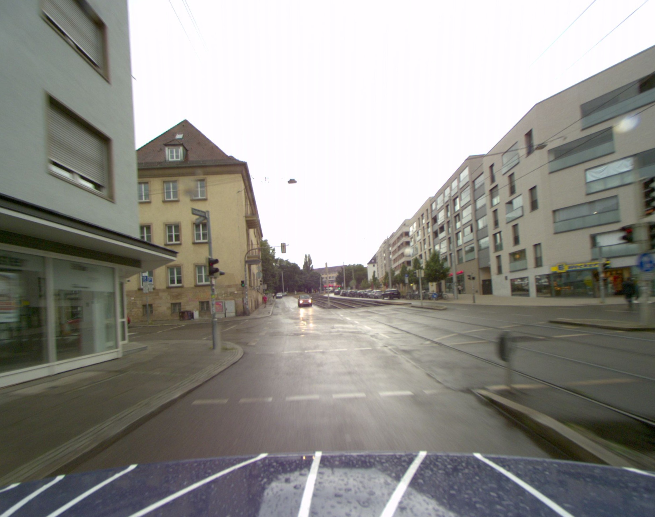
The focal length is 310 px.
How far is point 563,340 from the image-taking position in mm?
7443

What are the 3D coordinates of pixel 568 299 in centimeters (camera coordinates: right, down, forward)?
(1708, 308, 2220)

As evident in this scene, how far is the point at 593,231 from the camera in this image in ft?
92.4

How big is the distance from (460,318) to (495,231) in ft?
103

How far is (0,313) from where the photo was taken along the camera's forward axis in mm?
4938

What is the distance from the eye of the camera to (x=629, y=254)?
2588cm

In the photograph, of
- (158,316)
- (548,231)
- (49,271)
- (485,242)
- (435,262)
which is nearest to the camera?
(49,271)

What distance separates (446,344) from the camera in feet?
26.2

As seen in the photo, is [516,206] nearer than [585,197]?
No

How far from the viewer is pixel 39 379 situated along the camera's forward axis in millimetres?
5333

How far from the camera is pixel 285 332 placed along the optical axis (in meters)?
14.2

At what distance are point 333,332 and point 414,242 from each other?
7327 cm

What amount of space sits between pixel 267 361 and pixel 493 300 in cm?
2359

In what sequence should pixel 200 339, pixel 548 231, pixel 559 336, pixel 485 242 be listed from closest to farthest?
pixel 559 336 → pixel 200 339 → pixel 548 231 → pixel 485 242

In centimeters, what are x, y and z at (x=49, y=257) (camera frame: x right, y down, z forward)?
(-556, 2, 604)

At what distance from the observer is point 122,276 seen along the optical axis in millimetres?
8617

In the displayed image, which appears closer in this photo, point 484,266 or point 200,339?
point 200,339

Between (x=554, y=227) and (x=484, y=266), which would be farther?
(x=484, y=266)

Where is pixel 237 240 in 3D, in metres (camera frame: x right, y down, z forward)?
(-8.05, -1.40, 27.39)

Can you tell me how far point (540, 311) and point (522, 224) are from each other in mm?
23240

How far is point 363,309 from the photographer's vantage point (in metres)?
23.6

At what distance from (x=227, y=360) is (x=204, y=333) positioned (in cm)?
866

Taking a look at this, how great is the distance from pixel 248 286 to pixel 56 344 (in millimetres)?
17998
